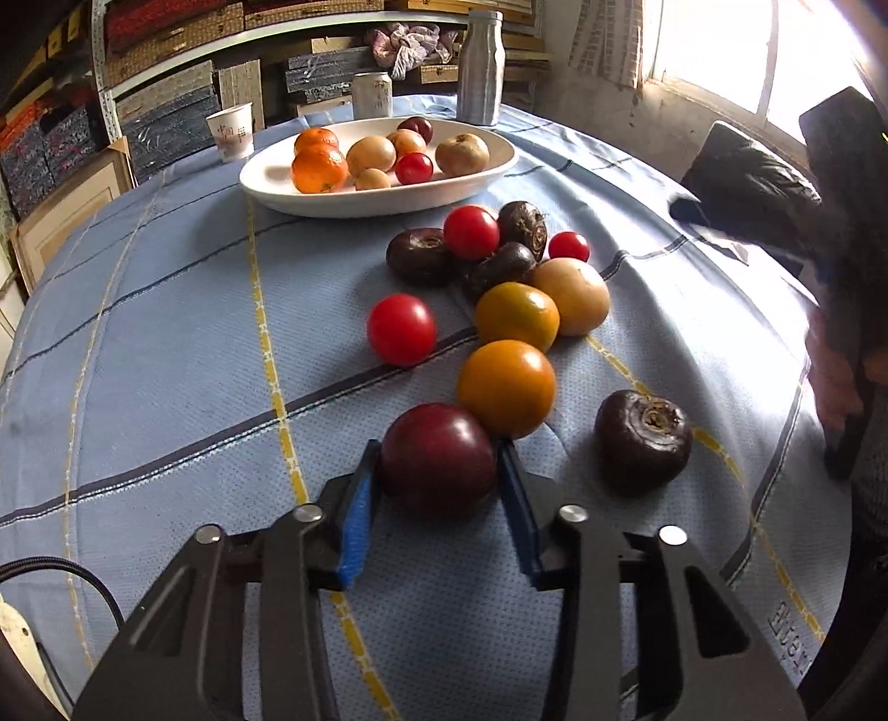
### Scanning the photo from its left edge to its right, does the centre come after or before the paper cup? Return JSON.
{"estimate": "after"}

### To swap the paper cup and the orange fruit @ (506, 387), which way should someone at the camera slide the orange fruit @ (506, 387), left or right? Return JSON.
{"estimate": "left"}

### With a dark bar growing down from the image's top, would the tan fruit @ (575, 289) stay uncovered longer than the dark red plum? Return JSON.
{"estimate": "no"}

### Sorting the tan fruit @ (575, 289) and the dark red plum by pixel row counted from the top, largest first, which ends up first in the list: the tan fruit @ (575, 289) or the dark red plum? Return JSON.
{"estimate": "the dark red plum"}

